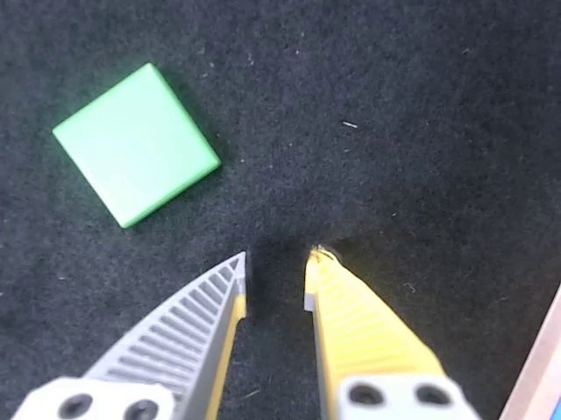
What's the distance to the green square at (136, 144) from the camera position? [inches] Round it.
4 in
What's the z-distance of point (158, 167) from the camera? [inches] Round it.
4 in
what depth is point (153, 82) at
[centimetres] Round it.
11 cm
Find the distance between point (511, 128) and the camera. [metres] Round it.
0.13 m
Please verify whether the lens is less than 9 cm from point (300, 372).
No
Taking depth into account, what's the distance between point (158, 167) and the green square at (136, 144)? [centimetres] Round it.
1 cm
